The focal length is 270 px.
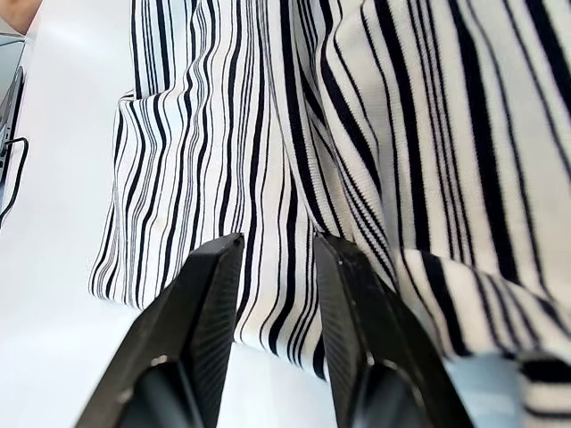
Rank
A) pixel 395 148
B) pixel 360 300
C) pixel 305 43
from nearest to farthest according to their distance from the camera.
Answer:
pixel 360 300 < pixel 395 148 < pixel 305 43

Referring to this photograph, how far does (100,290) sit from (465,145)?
21.5 centimetres

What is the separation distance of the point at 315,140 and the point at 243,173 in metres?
0.043

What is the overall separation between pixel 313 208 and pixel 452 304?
54 mm

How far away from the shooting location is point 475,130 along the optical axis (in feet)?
0.240

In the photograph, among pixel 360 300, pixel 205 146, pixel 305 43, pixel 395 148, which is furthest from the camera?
pixel 205 146

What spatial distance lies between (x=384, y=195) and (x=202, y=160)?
107 millimetres

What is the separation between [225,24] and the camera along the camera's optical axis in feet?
0.536

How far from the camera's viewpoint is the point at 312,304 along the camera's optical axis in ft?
0.333

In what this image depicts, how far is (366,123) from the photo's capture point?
0.288ft

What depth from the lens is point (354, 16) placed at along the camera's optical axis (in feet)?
0.288

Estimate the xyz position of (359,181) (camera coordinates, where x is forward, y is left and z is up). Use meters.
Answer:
(0.087, -0.024, 0.015)

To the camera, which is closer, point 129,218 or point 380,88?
point 380,88

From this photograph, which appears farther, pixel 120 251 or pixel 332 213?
pixel 120 251

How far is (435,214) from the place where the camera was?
7.8 cm

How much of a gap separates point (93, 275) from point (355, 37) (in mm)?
212

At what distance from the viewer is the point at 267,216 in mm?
121

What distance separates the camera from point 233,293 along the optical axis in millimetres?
86

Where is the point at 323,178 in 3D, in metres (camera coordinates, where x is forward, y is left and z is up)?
(0.102, -0.014, 0.019)

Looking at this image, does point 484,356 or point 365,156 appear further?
point 365,156

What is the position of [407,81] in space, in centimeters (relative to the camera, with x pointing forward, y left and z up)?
(8.2, -3.6, 4.5)

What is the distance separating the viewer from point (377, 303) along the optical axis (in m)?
0.063

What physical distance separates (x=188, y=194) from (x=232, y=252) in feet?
0.277
